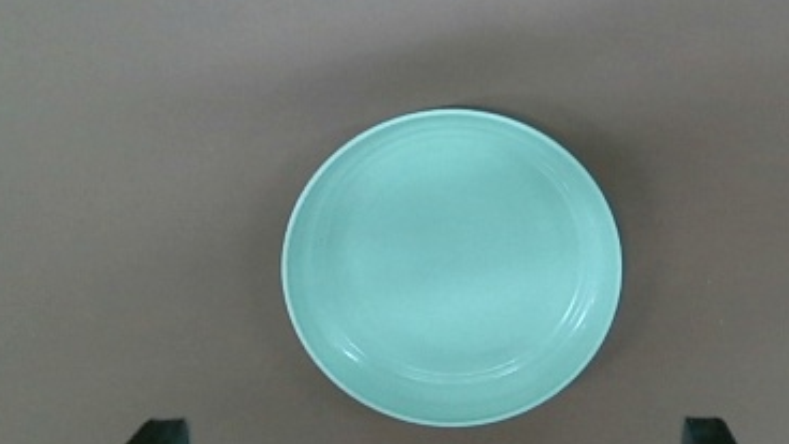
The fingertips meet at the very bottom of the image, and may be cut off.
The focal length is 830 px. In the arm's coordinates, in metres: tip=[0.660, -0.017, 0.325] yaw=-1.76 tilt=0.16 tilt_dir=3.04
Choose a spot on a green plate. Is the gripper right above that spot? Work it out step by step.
Green plate: pixel (453, 254)
Going straight down, the gripper lands at: (464, 91)
Gap right in the image ≈ -0.009 m
Gap up in the image ≈ -0.100 m
Image right, in the arm's axes = (cos(yaw), sin(yaw)) = (cos(-1.76), sin(-1.76)) = (-0.188, -0.982)
Image up, in the arm's axes = (-sin(yaw), cos(yaw)) = (0.982, -0.188)
Move = gap right × image right + gap up × image up = -0.009 × (-0.188, -0.982) + (-0.100) × (0.982, -0.188) = (-0.097, 0.028) m
Goal = tip + move = (0.660, -0.017) + (-0.097, 0.028) = (0.563, 0.011) m
Distance to move = √((-0.097)² + 0.028²) = 0.101 m
Lined up (within 0.02 m)? 0.101 ≥ 0.02, so no
